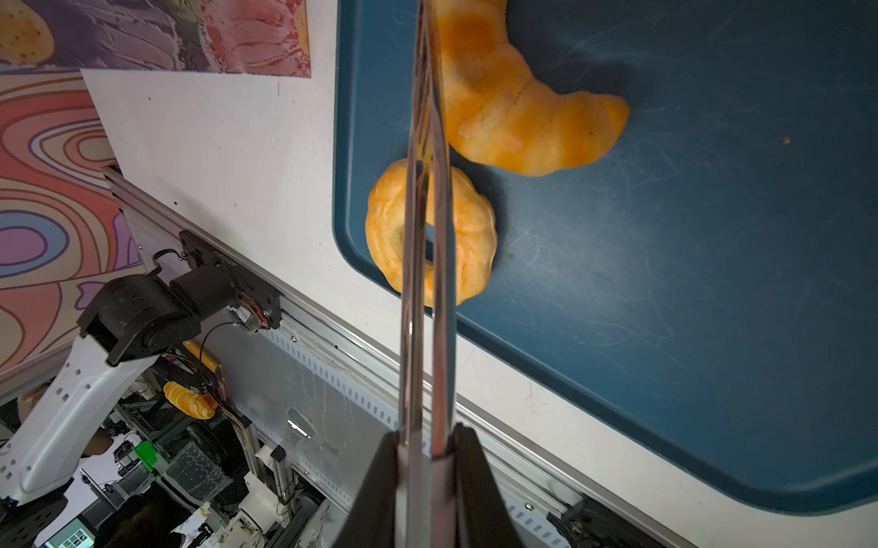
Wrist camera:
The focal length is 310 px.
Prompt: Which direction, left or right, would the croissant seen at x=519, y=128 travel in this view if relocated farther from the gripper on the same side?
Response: right

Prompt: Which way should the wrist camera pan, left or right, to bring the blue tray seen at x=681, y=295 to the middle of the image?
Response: right

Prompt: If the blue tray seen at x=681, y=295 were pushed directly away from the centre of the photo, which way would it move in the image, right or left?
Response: right

